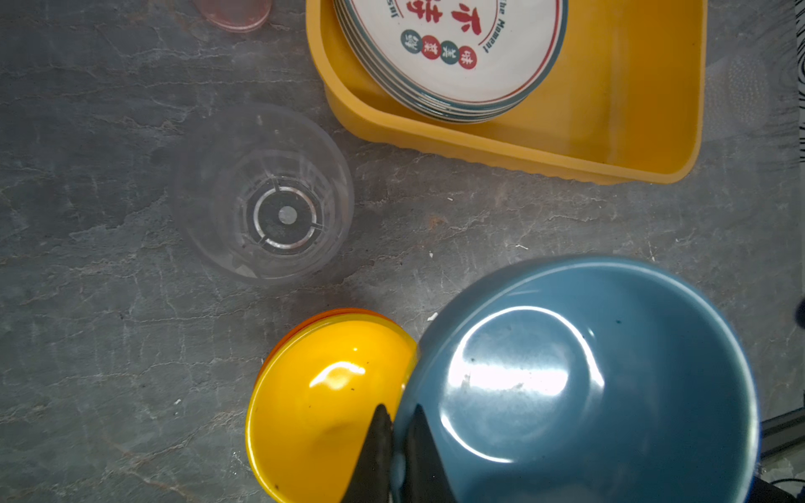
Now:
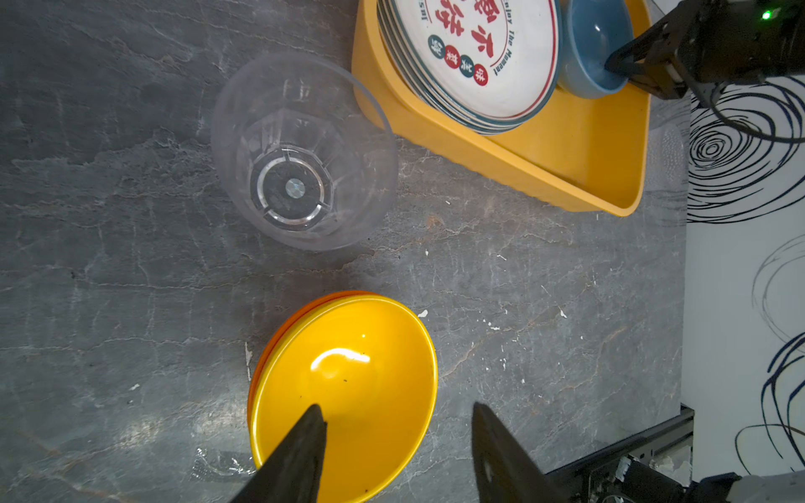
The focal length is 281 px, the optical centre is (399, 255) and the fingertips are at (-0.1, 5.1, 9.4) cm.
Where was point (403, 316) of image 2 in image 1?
[390, 330]
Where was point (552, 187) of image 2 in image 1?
[562, 168]
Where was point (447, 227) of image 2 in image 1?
[452, 225]
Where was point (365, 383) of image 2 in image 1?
[364, 393]
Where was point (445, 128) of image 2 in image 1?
[412, 132]
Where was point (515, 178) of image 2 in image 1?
[517, 164]
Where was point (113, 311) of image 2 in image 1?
[154, 341]
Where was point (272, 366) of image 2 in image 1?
[260, 383]
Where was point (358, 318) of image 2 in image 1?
[344, 334]
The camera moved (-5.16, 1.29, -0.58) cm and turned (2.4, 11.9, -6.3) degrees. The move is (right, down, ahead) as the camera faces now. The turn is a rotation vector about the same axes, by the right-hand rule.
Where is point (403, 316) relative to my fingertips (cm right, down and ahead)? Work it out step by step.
Match in image 1: (390, 330)
Lens distortion: small
With the camera's turn undone = (390, 330) rotated by (-2.4, -11.9, 6.3) degrees = (321, 341)
Parallax in x = 321 - 403 = -82 px
Pixels from centre = 321 - 399 = -78 px
Depth = (focal length · move right - pixels from centre · move ahead) / parallax = (281 · (-5.16) - (-78) · (-0.58)) / (-82) = (-1449.96 - 45.24) / (-82) = -1495.2 / (-82) = 18.2 cm
Right of the camera ≈ 0.3 cm
Down from the camera ≈ 3.7 cm
From the fingertips = (right, down, depth) - fingertips = (0.3, 3.7, 18.2) - (-0.1, 5.1, 9.4) = (0.4, -1.4, 8.8) cm
If I closed now, would that point be between the fingertips? no
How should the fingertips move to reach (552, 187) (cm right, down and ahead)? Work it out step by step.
Match in image 1: (562, 168)
Lens distortion: small
With the camera's turn undone = (562, 168) rotated by (-2.4, -11.9, 6.3) degrees = (497, 202)
Parallax in x = 497 - 552 = -55 px
Pixels from centre = 497 - 399 = 98 px
Depth = (focal length · move right - pixels from centre · move ahead) / parallax = (281 · (-5.16) - 98 · (-0.58)) / (-55) = (-1449.96 - (-56.84)) / (-55) = -1393.12 / (-55) = 25.3 cm
Right of the camera ≈ 13.8 cm
Down from the camera ≈ -5.8 cm
From the fingertips = (right, down, depth) - fingertips = (13.8, -5.8, 25.3) - (-0.1, 5.1, 9.4) = (13.9, -10.9, 15.9) cm
If I closed now, would that point be between the fingertips? no
